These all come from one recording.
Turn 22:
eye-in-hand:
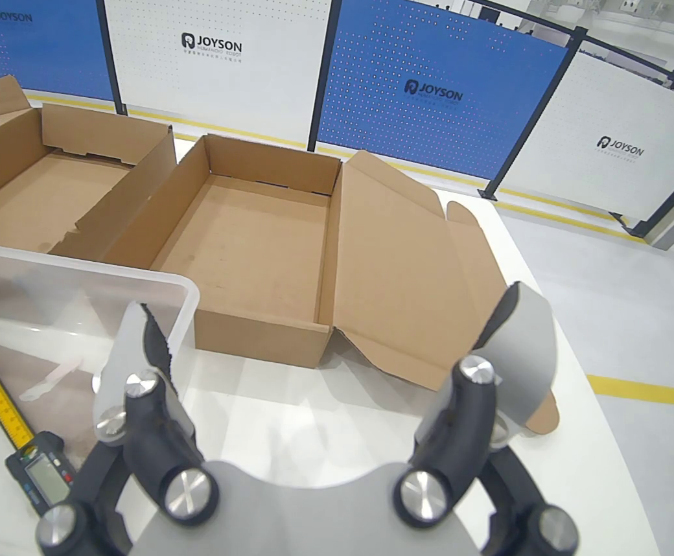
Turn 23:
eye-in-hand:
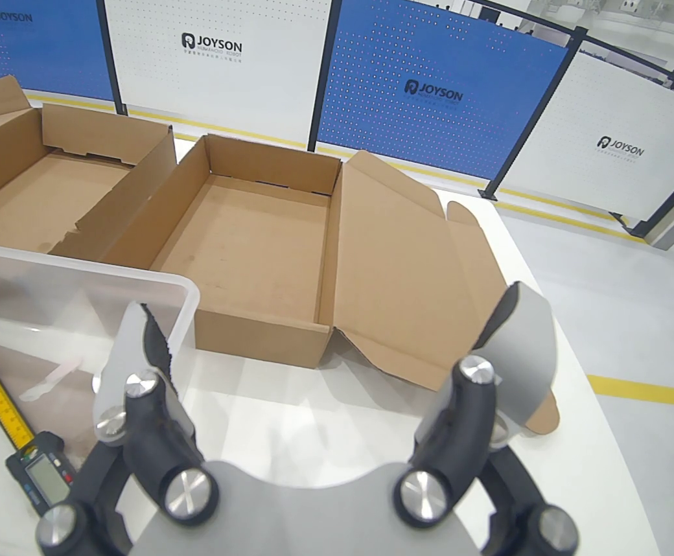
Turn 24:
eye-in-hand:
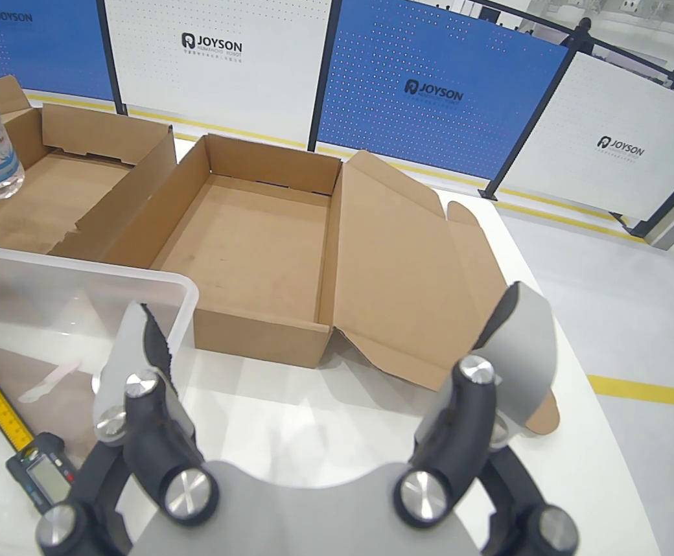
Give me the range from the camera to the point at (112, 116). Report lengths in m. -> 0.42 m
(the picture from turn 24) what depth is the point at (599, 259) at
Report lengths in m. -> 2.12 m
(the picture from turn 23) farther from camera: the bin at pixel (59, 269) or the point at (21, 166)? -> the point at (21, 166)
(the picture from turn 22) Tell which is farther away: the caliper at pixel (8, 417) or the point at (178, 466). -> the caliper at pixel (8, 417)
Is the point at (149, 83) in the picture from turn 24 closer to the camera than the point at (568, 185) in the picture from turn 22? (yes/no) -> yes
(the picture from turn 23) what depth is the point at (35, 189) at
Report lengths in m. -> 0.38 m
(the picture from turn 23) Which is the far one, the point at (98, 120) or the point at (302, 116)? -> the point at (302, 116)
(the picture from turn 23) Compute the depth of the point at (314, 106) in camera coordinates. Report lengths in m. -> 2.18 m
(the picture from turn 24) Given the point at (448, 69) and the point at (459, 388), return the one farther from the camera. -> the point at (448, 69)
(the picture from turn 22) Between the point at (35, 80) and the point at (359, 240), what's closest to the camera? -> the point at (359, 240)
